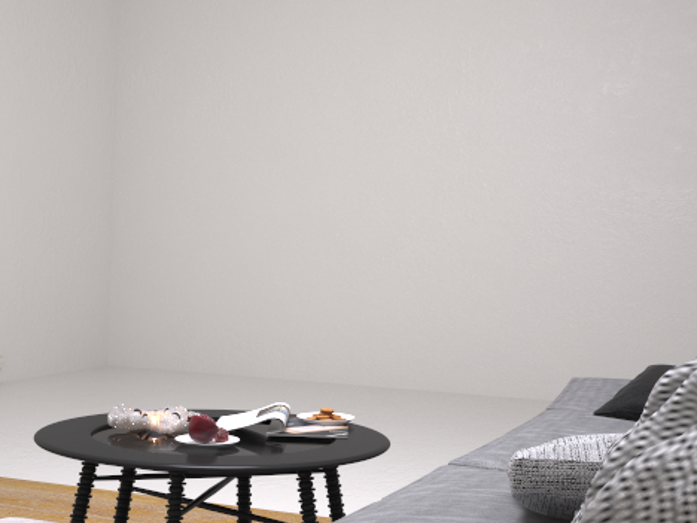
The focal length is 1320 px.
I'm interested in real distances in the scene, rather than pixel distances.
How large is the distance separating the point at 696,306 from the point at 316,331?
7.89 ft

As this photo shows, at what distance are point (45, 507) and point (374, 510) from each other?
7.43 feet

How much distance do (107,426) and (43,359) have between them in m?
4.99

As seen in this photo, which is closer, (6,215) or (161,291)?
(6,215)

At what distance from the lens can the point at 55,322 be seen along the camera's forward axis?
8.58 m

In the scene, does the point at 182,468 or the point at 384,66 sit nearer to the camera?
the point at 182,468

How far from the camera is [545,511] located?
2574mm

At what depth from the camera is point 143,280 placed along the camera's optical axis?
9.08 m

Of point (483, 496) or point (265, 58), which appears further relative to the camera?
point (265, 58)

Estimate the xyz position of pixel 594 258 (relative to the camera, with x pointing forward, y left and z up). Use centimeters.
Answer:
(794, -147, 2)

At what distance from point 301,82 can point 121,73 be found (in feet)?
4.52

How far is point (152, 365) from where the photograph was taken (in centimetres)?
907

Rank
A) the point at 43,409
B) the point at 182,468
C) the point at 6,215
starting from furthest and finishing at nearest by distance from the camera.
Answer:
the point at 6,215 → the point at 43,409 → the point at 182,468

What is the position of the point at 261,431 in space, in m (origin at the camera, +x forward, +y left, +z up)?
(3.67, 0.24, -0.47)

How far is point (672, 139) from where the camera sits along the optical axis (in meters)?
7.76

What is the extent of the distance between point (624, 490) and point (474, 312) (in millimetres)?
6442

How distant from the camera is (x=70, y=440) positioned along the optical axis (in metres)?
3.37

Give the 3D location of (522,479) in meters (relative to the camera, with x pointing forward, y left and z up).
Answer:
(2.47, -0.32, -0.40)

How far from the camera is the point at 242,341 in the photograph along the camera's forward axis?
8.81 metres

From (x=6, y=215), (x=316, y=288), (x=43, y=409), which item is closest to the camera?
(x=43, y=409)

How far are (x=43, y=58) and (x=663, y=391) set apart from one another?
6.95m

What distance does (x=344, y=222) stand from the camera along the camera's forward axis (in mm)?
8535

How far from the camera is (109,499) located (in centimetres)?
476
